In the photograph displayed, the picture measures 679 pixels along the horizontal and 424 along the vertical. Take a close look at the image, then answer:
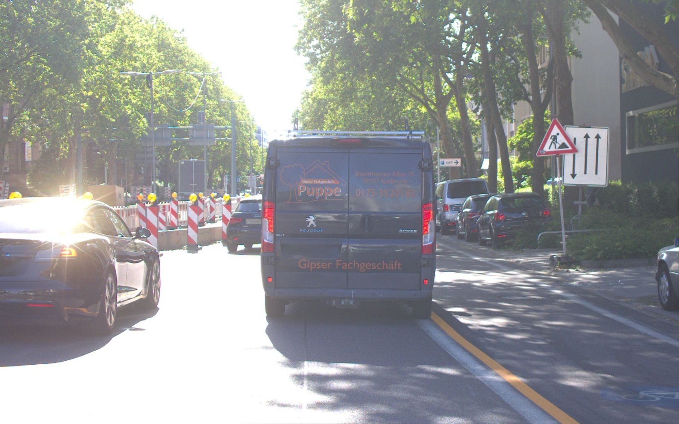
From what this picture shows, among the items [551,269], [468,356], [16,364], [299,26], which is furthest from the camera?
[299,26]

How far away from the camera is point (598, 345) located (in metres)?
12.7

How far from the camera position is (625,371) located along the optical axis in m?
10.7

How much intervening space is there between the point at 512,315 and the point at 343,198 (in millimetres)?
3359

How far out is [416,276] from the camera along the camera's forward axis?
13453 mm

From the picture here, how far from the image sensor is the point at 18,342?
12387 mm

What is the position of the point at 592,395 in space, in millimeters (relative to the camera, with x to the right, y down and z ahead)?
(2006, 1465, 9514)

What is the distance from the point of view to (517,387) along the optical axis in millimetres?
9716

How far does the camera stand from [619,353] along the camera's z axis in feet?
39.2

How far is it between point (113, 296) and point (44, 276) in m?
1.13

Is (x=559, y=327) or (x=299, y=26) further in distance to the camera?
(x=299, y=26)

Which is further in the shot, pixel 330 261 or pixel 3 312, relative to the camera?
pixel 330 261

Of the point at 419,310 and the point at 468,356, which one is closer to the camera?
the point at 468,356

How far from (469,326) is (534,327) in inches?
30.7

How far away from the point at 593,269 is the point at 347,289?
10.9 meters

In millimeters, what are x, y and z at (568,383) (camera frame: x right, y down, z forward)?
(1913, 1448, 10050)

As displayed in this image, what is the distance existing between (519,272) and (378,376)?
535 inches

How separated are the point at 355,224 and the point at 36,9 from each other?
4747cm

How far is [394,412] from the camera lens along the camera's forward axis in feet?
28.0

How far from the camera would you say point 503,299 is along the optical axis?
17782mm

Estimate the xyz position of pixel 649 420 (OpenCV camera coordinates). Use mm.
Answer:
(2167, 1470, 8401)

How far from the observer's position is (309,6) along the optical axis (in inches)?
2590

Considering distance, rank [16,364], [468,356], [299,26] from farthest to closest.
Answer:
[299,26]
[468,356]
[16,364]
